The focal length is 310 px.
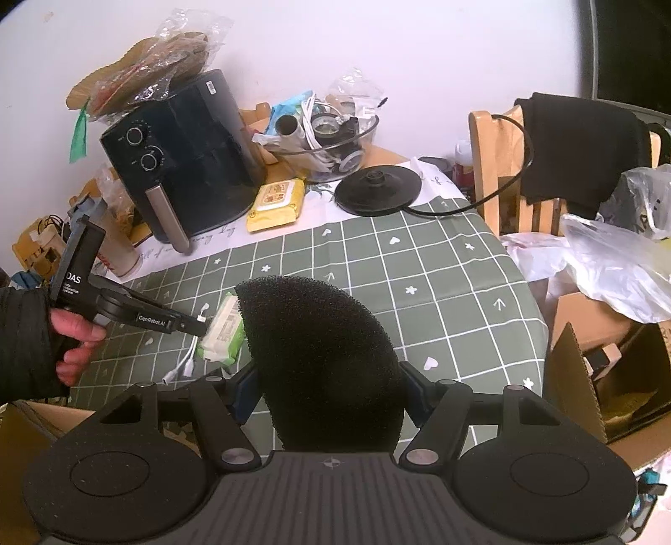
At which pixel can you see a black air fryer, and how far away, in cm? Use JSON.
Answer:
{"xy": [185, 164], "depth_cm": 46.3}

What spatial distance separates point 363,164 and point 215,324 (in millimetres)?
401

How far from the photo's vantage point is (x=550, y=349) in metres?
0.370

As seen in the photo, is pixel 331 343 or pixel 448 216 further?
pixel 448 216

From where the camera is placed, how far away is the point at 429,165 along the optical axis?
55.7 cm

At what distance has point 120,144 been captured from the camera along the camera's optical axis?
0.406m

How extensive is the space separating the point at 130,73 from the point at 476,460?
1.781 ft

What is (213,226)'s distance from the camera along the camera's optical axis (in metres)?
0.569

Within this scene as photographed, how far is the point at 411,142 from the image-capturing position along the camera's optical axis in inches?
31.10

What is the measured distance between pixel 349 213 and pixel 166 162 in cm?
32.8

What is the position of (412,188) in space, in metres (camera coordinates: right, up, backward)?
(0.132, 0.170, -0.485)

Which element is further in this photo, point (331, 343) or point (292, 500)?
point (331, 343)

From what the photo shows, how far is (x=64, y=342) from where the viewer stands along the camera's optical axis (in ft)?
0.752

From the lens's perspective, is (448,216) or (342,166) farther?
(342,166)

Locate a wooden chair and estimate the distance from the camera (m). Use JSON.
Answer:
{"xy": [503, 168], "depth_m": 0.405}

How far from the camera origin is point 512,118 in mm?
357

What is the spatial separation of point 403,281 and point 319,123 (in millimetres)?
319

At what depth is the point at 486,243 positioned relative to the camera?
384 millimetres

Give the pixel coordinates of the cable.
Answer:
(187,367)

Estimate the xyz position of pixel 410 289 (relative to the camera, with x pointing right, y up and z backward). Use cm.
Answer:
(9.4, 0.3, -36.9)

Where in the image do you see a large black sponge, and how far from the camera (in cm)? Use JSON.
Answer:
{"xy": [323, 361], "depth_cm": 11.8}
